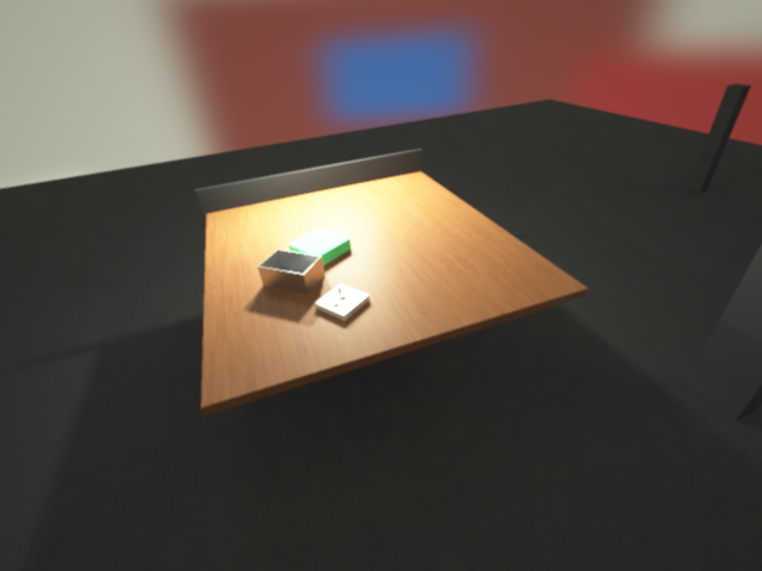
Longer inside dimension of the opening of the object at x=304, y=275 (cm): 16.4
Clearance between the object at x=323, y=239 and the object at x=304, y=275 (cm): 3.4
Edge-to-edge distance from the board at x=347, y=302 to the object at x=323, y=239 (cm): 15.7
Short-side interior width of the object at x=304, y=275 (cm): 10.7
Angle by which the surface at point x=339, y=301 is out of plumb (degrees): 89
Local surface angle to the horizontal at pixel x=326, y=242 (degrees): 0
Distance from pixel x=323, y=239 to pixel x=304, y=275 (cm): 27.3
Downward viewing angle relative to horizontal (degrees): 35
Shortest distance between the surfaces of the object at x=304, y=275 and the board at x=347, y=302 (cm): 7.2
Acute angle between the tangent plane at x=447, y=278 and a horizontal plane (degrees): 0
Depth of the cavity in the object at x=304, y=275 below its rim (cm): 7.0
